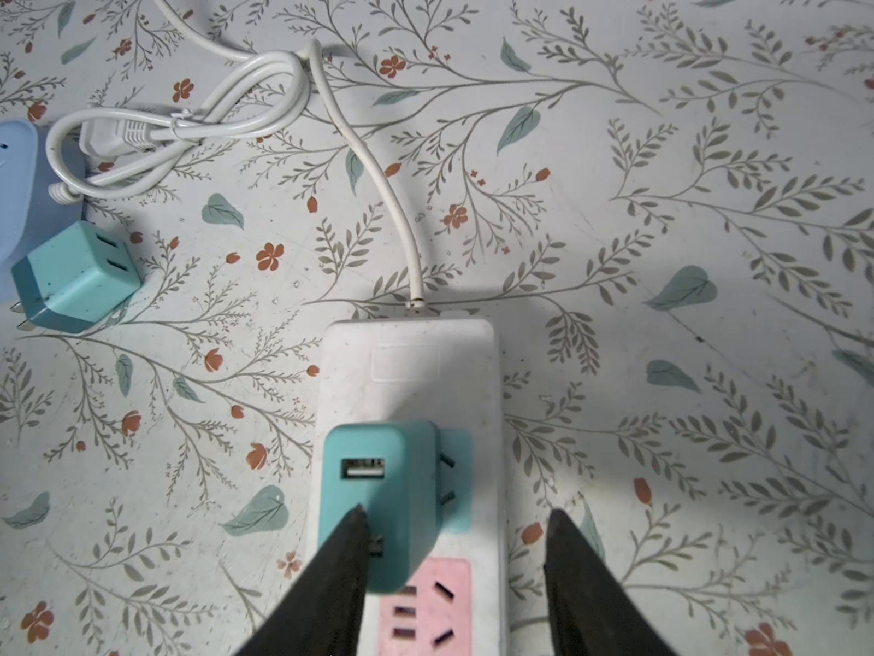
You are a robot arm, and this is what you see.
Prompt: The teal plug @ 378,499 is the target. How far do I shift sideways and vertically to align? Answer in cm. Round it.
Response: 2 centimeters to the left and 0 centimeters up.

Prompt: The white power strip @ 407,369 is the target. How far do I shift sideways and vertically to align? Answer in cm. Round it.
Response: 2 centimeters to the left and 0 centimeters up.

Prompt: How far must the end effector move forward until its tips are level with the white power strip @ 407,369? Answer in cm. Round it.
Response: I'd say 7 centimeters.

